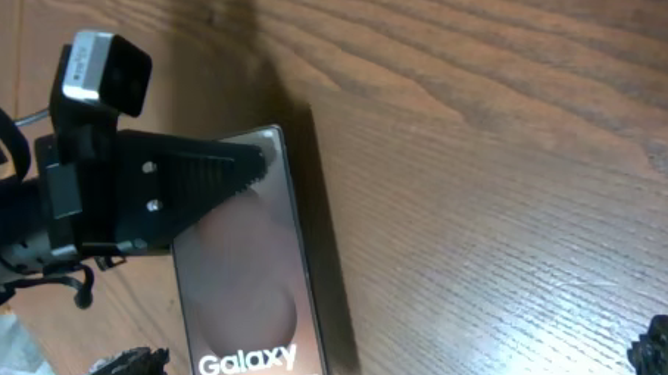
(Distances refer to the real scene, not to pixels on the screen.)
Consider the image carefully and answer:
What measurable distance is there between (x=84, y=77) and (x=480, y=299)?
244mm

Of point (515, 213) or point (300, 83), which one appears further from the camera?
point (300, 83)

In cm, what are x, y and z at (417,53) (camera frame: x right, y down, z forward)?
(4.2, -6.7, 23.8)

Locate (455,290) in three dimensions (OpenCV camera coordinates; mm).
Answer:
(59, 50, 226)

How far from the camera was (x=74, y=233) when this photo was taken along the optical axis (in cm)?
24.6

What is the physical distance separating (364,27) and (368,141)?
6.2 cm

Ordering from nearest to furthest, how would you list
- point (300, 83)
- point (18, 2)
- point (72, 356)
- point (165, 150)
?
1. point (165, 150)
2. point (300, 83)
3. point (72, 356)
4. point (18, 2)

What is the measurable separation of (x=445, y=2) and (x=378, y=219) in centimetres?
11.5

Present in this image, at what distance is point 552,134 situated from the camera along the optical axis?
0.19 m

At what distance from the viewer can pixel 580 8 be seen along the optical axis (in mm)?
183

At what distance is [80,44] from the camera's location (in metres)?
0.28

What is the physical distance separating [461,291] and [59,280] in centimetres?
25.9

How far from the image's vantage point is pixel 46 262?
0.29 m

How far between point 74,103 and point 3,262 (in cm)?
9.8

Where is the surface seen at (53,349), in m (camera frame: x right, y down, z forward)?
(-0.354, 0.206, 0.637)

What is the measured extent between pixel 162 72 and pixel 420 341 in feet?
1.01

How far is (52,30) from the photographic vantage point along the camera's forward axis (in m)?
0.59

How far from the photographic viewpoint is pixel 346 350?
0.28 m

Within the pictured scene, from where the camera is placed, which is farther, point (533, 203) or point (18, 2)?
point (18, 2)

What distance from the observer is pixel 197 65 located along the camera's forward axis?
377mm

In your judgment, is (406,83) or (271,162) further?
(271,162)

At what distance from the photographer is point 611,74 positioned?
17.5 cm

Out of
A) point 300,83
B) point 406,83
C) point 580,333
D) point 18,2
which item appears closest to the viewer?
point 580,333
